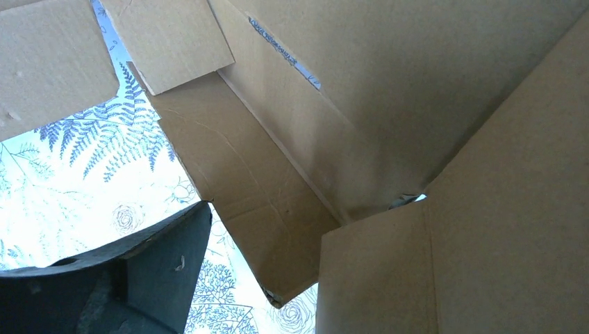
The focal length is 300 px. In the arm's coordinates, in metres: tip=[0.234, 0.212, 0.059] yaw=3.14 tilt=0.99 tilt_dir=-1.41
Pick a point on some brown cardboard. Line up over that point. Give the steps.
Brown cardboard: pixel (168, 30)
Where the gripper would land: (304, 206)
Offset right in the image ≈ -0.079 m
Offset up in the image ≈ 0.104 m
Image right, in the arm's axes = (cos(yaw), sin(yaw)) = (cos(3.14), sin(3.14)) = (-1.000, 0.002)
Image up, in the arm's axes = (-sin(yaw), cos(yaw)) = (-0.002, -1.000)
Move = offset right * image right + offset up * image up = -0.079 * (-1.000, 0.002) + 0.104 * (-0.002, -1.000) = (0.079, -0.104) m
Goal = tip + move = (0.234, 0.212) + (0.079, -0.104) = (0.313, 0.108) m
Length of the move = sqrt(0.079^2 + (-0.104)^2) = 0.131 m
Already lined up (within 0.02 m)? 0.131 >= 0.02, so no
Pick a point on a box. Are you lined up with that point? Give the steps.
Box: pixel (334, 151)
Where the gripper would land: (304, 206)
Offset right in the image ≈ 0.020 m
Offset up in the image ≈ 0.027 m
Image right, in the arm's axes = (cos(yaw), sin(yaw)) = (cos(3.14), sin(3.14)) = (-1.000, 0.002)
Image up, in the arm's axes = (-sin(yaw), cos(yaw)) = (-0.002, -1.000)
Move = offset right * image right + offset up * image up = 0.020 * (-1.000, 0.002) + 0.027 * (-0.002, -1.000) = (-0.020, -0.027) m
Goal = tip + move = (0.234, 0.212) + (-0.020, -0.027) = (0.214, 0.185) m
Length of the move = sqrt((-0.020)^2 + (-0.027)^2) = 0.034 m
Lined up (within 0.02 m)? 0.034 >= 0.02, so no
